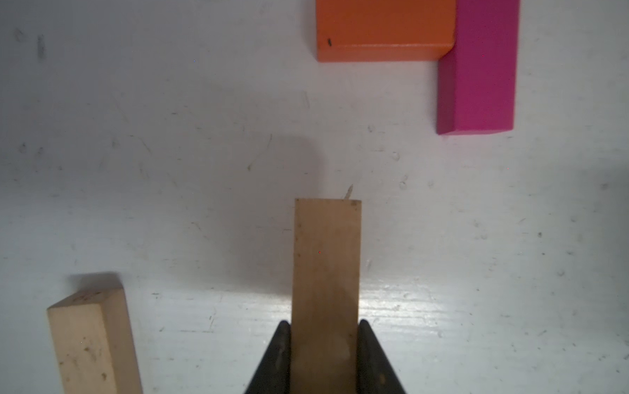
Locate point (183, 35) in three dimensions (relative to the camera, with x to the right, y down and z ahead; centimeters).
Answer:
(-6.1, -7.1, 11.3)

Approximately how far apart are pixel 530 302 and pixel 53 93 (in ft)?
0.865

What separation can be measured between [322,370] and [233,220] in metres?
0.074

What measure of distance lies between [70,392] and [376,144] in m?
0.184

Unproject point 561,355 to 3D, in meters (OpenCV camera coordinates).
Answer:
(0.142, 0.085, 0.131)

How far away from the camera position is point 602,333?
13.0cm

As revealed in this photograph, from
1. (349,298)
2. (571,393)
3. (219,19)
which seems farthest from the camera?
(571,393)

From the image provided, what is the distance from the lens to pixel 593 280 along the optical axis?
0.126 metres

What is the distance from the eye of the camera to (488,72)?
3.96 inches

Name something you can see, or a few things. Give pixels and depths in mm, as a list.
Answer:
- magenta block (477, 64): 100 mm
- wood bar (325, 283): 84 mm
- orange block (383, 22): 99 mm

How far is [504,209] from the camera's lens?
0.399ft

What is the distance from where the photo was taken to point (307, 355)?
85 mm

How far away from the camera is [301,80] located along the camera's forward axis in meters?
0.114

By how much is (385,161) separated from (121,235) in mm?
138

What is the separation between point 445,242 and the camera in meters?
0.123

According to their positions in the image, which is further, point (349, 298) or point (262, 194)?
point (262, 194)

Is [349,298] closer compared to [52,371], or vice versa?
[349,298]

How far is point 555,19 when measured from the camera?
11.2 cm
